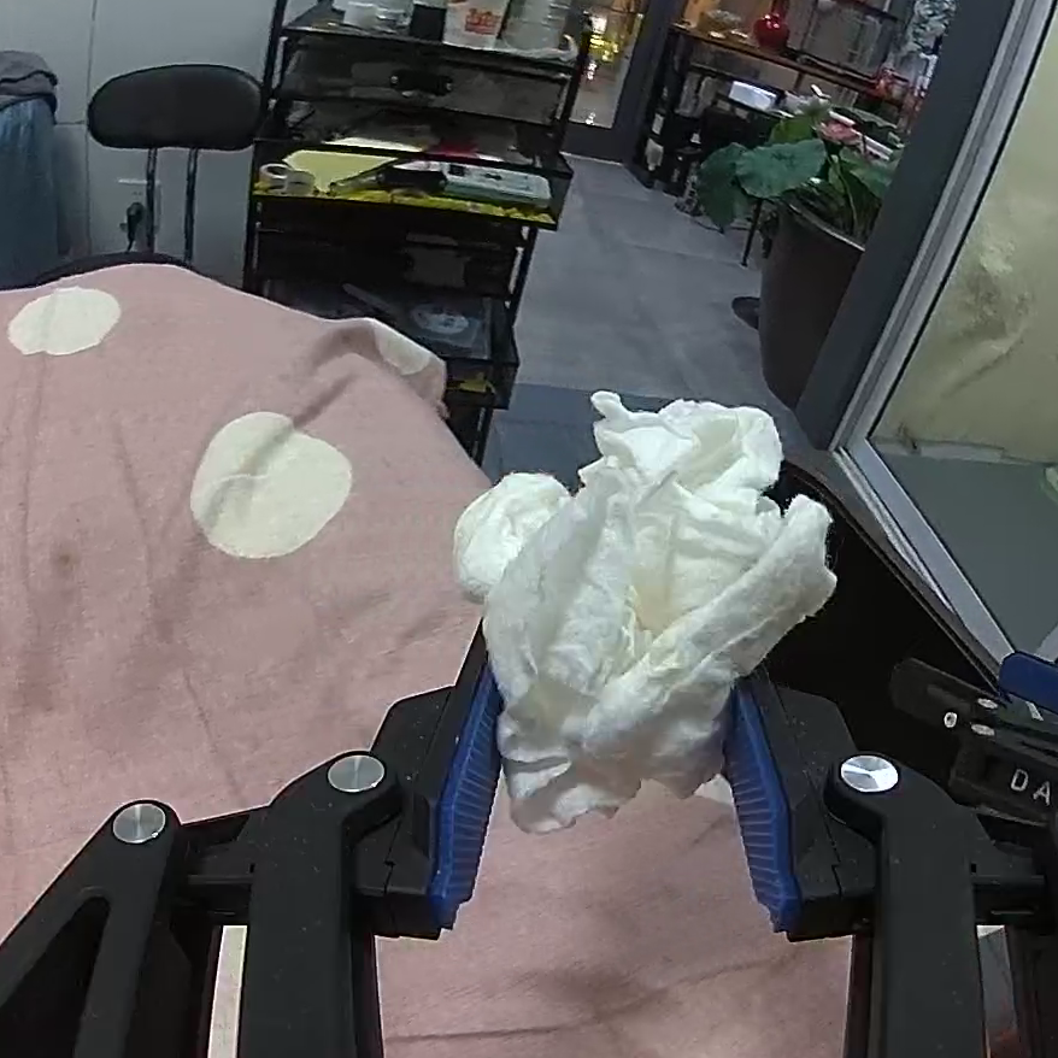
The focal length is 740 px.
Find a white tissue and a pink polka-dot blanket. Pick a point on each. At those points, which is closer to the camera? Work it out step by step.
White tissue: at (638, 595), depth ≈ 9.9 cm
Pink polka-dot blanket: at (1, 568), depth ≈ 20.6 cm
Depths: 9.9 < 20.6
Closer to the camera: white tissue
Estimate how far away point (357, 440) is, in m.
0.303
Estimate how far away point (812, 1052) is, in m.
0.141
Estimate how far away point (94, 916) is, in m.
0.047
